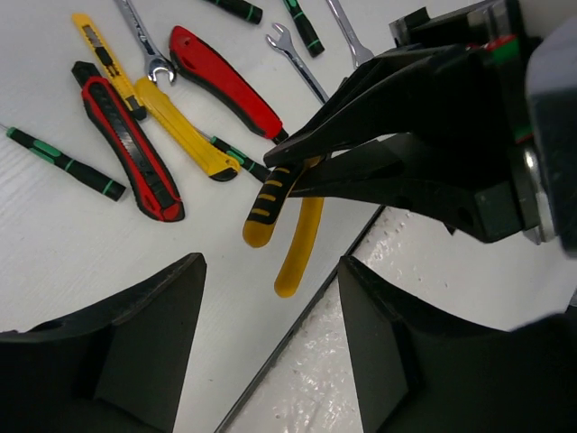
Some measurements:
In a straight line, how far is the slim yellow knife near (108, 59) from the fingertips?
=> 10.7 inches
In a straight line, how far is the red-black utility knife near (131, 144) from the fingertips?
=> 9.0 inches
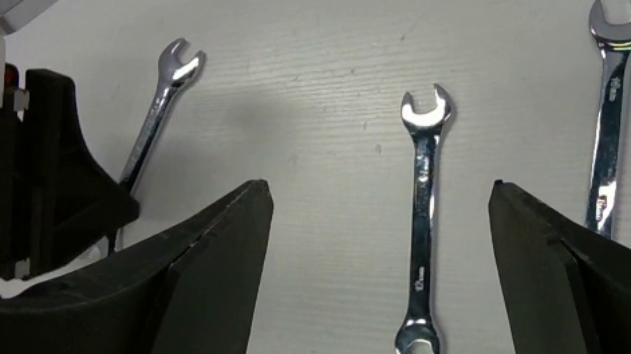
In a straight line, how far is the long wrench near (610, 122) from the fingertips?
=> 6.6 inches
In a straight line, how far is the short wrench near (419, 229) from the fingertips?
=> 5.4 inches
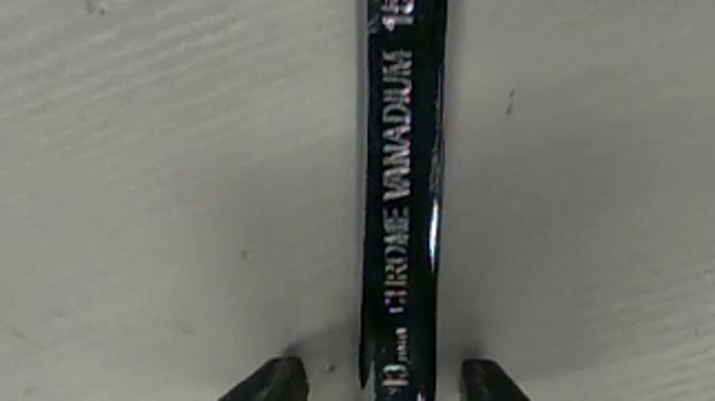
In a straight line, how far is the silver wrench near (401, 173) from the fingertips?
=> 1.5 inches
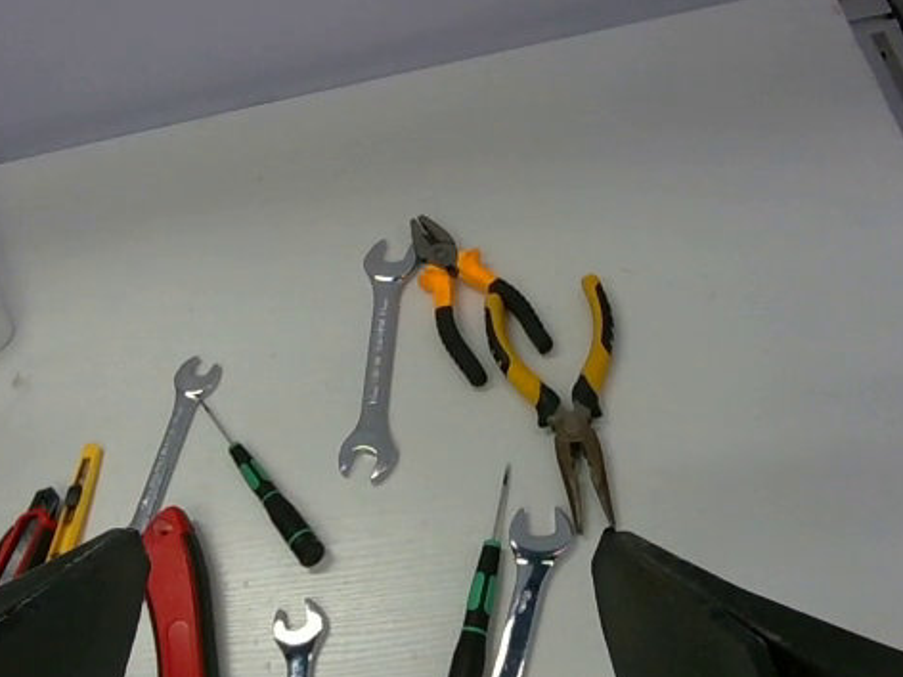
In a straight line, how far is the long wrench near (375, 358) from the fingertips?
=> 13.4 inches
